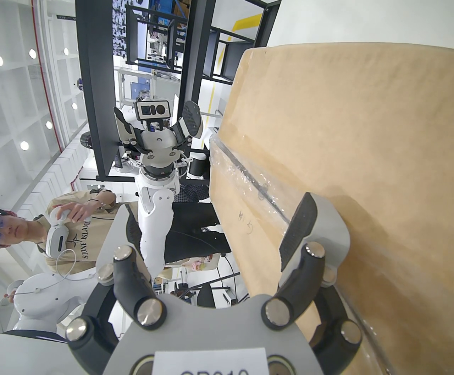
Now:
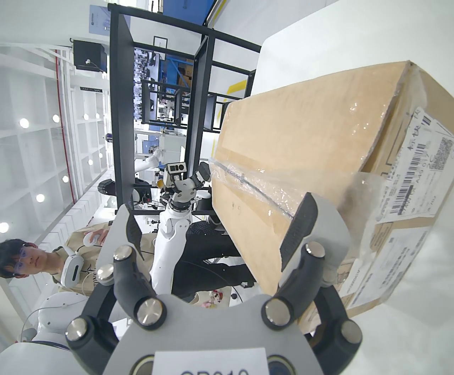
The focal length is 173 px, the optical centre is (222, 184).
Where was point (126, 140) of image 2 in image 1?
[103, 90]
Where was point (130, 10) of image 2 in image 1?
out of view
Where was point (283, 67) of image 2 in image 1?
[330, 2]
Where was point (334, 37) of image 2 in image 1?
out of view
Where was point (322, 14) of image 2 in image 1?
out of view
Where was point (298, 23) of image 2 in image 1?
out of view
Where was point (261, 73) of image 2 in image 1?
[290, 6]
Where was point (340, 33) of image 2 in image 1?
out of view
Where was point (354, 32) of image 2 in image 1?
out of view
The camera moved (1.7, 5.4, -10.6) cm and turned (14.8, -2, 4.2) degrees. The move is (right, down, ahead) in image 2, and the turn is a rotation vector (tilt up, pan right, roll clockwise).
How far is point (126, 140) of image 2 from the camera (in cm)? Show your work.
Match in image 1: (103, 90)
Lens distortion: too large to triangulate
Estimated depth: about 73.7 cm
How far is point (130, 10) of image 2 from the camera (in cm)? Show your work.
Match in image 1: out of view, so can't triangulate
Estimated depth: about 48.7 cm
